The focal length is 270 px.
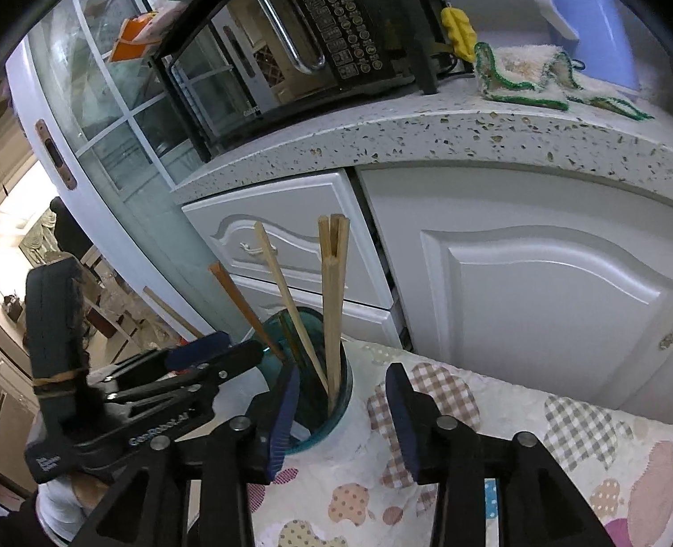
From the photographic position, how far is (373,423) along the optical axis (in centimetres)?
27.3

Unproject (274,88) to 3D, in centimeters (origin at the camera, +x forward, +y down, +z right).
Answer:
(33.7, -28.2, -9.2)

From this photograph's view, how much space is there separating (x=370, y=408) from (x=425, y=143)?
278mm

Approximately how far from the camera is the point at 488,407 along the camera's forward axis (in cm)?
23.2

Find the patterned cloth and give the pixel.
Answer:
[574, 429]

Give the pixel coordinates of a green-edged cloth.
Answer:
(526, 79)

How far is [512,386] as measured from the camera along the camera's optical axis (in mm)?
238

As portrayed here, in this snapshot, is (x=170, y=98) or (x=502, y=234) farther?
(x=170, y=98)

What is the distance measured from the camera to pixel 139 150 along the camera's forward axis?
48.4cm

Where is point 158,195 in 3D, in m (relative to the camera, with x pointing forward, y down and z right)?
(0.546, -0.200, -0.430)

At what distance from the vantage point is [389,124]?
196mm

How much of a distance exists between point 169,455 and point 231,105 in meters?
0.826

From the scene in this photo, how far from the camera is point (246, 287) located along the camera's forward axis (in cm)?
62.0

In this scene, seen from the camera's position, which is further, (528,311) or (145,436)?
(528,311)

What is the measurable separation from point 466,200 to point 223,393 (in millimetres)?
279

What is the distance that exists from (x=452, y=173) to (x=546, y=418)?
262mm

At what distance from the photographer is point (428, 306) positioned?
14.82 inches

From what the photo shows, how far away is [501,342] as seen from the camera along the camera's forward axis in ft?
1.086

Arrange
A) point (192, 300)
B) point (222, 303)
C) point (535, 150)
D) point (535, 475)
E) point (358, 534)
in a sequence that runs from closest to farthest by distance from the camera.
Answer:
point (535, 475) → point (535, 150) → point (358, 534) → point (192, 300) → point (222, 303)
